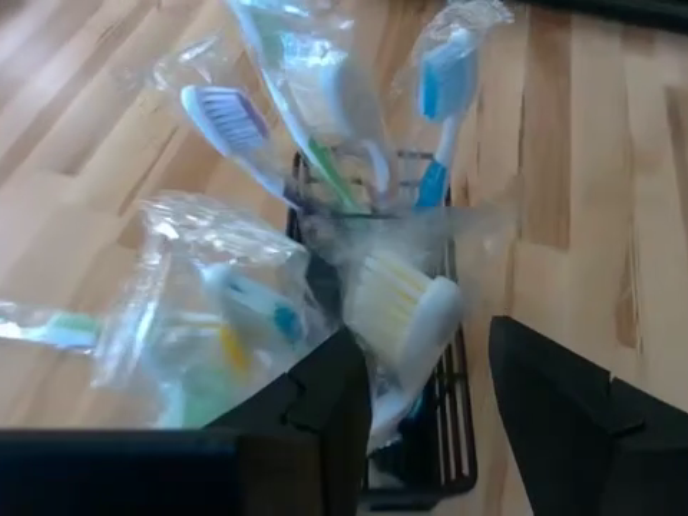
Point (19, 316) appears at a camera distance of 11.7 inches.
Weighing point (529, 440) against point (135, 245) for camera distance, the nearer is point (529, 440).
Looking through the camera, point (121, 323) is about 11.5 inches away.
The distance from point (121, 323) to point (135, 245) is 2.2 inches.
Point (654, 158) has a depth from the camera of 14.2 inches.
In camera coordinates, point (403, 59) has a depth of 16.6 inches.
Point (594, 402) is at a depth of 2.4 inches.
